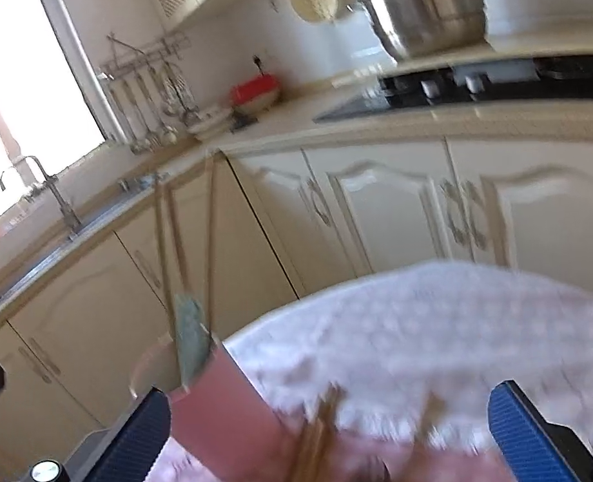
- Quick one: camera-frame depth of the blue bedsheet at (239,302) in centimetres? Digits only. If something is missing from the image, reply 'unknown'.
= unknown
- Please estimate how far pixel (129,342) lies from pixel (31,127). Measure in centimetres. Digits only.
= 109.8
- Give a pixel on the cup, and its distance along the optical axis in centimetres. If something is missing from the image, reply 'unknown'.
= (224,419), 26.7 centimetres
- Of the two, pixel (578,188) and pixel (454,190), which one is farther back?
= pixel (454,190)
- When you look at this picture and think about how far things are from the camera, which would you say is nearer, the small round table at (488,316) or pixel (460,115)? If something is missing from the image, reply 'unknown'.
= small round table at (488,316)
